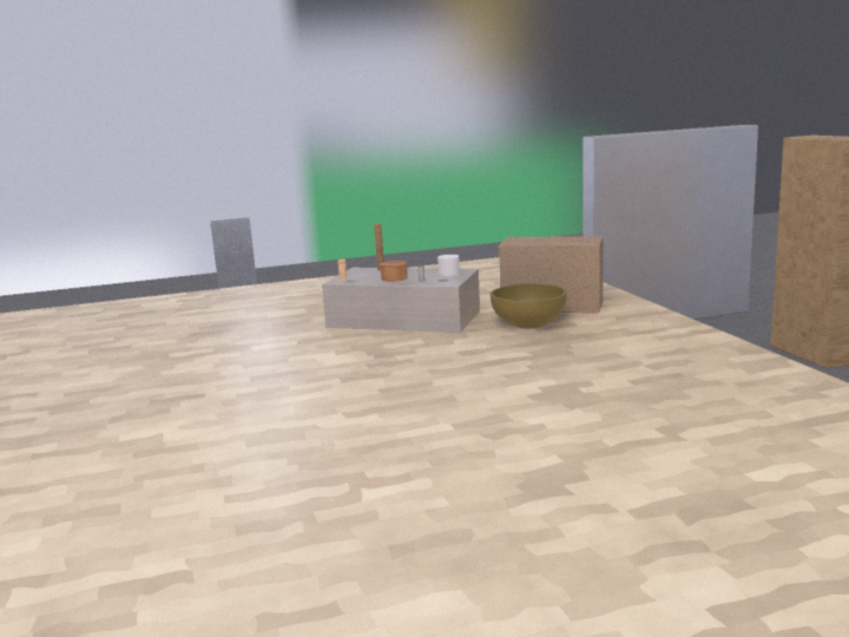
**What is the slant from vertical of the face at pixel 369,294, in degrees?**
0

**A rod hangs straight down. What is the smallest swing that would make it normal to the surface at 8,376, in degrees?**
0

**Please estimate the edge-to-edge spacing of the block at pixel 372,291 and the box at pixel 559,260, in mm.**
27

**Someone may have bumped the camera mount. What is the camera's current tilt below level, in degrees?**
15

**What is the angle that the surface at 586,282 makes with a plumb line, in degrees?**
0

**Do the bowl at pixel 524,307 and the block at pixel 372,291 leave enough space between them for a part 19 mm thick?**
Yes

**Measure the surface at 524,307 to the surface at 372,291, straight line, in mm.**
186

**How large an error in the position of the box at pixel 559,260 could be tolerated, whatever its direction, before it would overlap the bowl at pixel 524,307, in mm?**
12

